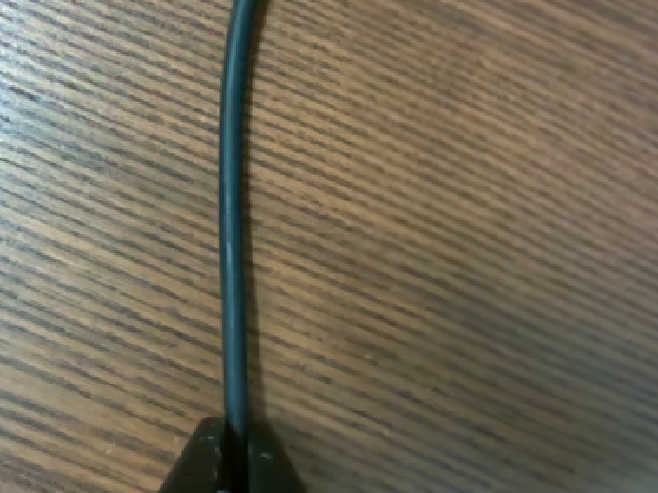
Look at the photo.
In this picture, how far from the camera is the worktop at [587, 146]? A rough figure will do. 117 millimetres.
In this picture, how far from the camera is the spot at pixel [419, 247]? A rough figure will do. 110 millimetres.
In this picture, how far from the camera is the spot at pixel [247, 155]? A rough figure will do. 103 millimetres.
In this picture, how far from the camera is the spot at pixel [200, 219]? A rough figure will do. 101 millimetres.
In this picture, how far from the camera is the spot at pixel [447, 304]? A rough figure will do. 111 millimetres.
